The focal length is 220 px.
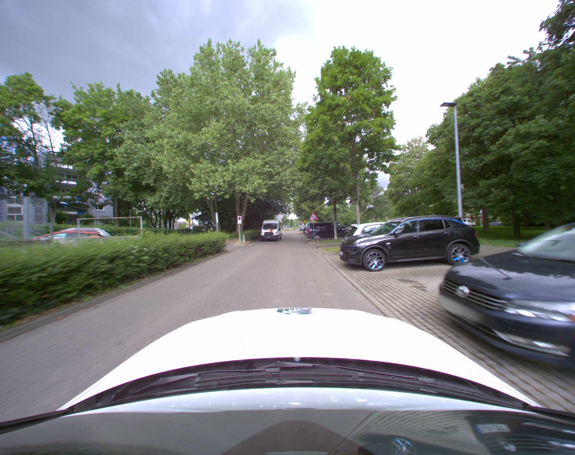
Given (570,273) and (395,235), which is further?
(395,235)

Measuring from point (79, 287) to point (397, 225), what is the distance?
8.32 meters

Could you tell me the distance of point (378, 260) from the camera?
689cm

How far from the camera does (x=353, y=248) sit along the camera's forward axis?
721 cm

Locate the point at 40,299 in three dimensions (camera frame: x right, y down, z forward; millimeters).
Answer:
(-4194, 1197, 3587)

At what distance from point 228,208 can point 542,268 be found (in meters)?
30.3

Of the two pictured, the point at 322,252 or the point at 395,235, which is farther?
the point at 322,252

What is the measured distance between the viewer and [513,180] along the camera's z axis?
11665 millimetres

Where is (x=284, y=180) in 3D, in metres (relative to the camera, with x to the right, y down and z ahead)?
(-0.65, -4.15, 19.90)

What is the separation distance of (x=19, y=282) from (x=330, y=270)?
22.7 ft

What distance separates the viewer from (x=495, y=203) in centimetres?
1325

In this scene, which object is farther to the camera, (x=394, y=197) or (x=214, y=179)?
(x=394, y=197)

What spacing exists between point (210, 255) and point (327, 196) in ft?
38.4

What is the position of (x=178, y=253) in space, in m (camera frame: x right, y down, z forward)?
(-4.14, 0.98, 7.91)

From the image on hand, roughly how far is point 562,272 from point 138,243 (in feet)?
26.2

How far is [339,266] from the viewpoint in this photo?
26.5ft

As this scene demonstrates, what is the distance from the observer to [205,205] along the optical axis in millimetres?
34814

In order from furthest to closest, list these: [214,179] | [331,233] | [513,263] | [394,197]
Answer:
1. [394,197]
2. [331,233]
3. [214,179]
4. [513,263]

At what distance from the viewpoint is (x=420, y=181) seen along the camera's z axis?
97.4 ft

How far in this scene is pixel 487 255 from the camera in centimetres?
326

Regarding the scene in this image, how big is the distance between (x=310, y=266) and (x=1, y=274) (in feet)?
23.7

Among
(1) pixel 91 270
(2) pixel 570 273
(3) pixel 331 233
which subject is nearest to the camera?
(2) pixel 570 273

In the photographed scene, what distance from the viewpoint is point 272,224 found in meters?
25.1
